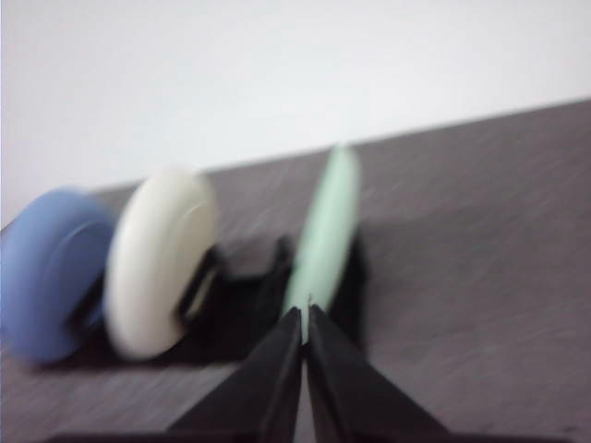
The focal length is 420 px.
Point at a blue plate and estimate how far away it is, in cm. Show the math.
Pixel: (56, 244)
Edge pixels: (22, 356), (71, 191)
Size in pixels = sqrt((71 - 22)^2 + (356 - 191)^2) = 172 px
True size ≈ 17.4 cm
Depth = focal length * true size / size in pixels = 420 * 17.4 / 172 = 42.5 cm
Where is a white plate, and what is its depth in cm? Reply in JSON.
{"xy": [167, 228], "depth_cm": 37.1}
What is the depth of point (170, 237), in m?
0.38
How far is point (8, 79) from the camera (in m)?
0.82
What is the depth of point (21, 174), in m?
0.96
